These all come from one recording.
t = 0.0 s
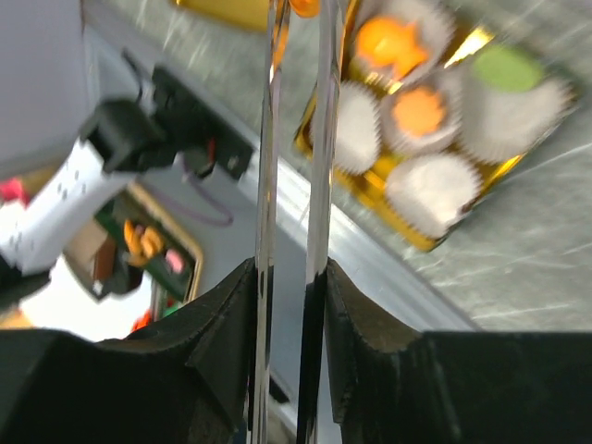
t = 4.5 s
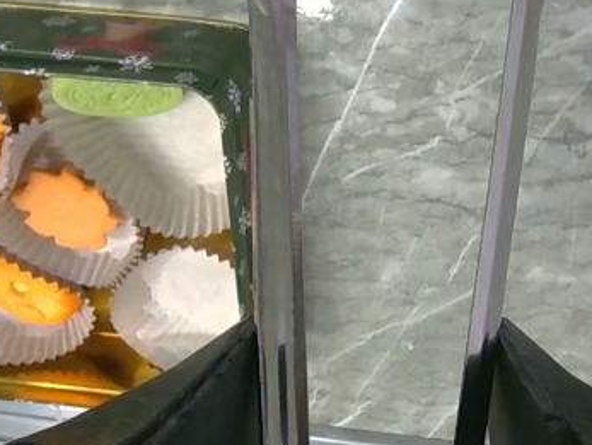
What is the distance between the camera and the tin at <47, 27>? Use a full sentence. In camera coordinates, the tin at <47, 27> has a depth of 25.1 centimeters.
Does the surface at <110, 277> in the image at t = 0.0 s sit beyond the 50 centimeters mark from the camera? Yes.
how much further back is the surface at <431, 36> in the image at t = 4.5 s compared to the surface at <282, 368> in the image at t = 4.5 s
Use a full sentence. The front-to-back separation from the surface at <282, 368> in the image at t = 4.5 s back to the surface at <431, 36> in the image at t = 4.5 s is 10.9 centimeters.
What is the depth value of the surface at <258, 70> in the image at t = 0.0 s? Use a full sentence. The surface at <258, 70> in the image at t = 0.0 s appears at a camera distance of 41.7 centimeters.
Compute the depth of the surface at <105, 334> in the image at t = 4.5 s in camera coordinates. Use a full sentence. The distance between the lens and the surface at <105, 334> in the image at t = 4.5 s is 35.3 centimeters.
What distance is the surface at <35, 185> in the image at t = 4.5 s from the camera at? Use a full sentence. The range from the camera to the surface at <35, 185> in the image at t = 4.5 s is 29.6 centimeters.
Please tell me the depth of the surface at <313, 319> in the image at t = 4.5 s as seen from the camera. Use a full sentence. Along the camera's viewing axis, the surface at <313, 319> in the image at t = 4.5 s is 33.9 centimeters out.
